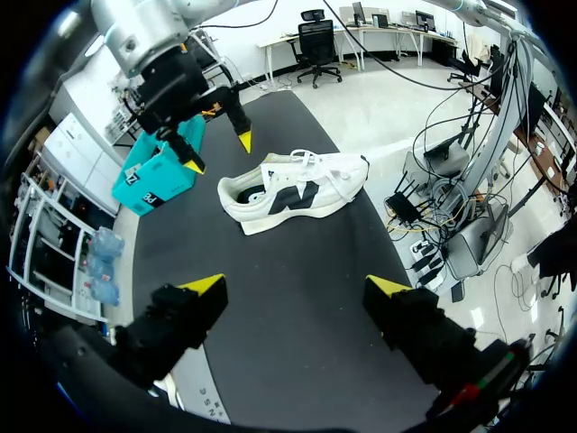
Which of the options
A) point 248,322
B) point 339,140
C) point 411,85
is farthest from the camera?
point 411,85

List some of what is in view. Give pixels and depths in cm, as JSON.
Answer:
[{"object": "white shoe", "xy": [297, 185], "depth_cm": 32.0}]

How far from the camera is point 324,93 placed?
2000 millimetres

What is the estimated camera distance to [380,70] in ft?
6.905

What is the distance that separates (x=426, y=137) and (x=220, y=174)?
1.724 metres

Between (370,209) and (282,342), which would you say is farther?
(370,209)

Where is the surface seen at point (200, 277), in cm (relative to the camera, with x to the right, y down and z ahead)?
(-20.2, 14.3, 36.5)

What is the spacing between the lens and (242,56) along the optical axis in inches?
86.29

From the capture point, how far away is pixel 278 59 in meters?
2.404

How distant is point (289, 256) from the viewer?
13.46 inches

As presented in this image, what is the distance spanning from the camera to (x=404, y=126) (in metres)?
1.430

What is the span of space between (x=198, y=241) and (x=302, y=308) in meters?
0.285

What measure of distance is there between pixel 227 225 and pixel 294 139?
288 mm

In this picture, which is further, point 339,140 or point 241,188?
point 339,140

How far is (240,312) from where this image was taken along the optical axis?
1.016 feet

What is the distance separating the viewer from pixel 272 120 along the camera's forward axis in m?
0.579

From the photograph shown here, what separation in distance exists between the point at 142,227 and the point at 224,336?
48.2 centimetres

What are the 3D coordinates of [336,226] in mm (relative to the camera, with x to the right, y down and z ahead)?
(82, 27, 347)
